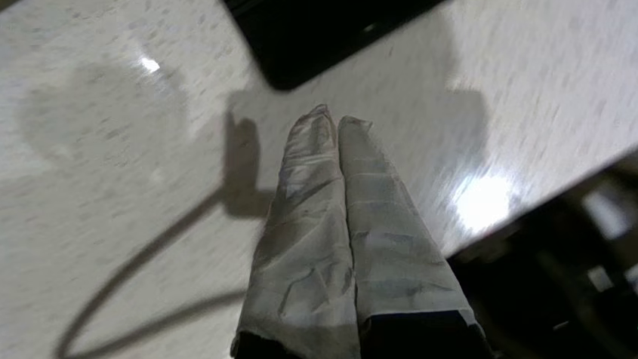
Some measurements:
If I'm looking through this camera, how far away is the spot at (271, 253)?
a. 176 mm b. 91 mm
b
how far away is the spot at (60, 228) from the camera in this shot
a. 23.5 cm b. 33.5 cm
a
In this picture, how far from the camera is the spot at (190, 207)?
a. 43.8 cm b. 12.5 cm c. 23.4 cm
c
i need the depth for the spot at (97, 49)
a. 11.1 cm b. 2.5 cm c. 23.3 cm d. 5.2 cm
c
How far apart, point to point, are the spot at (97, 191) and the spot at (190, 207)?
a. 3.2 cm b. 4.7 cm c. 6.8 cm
b
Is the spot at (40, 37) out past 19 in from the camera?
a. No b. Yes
a
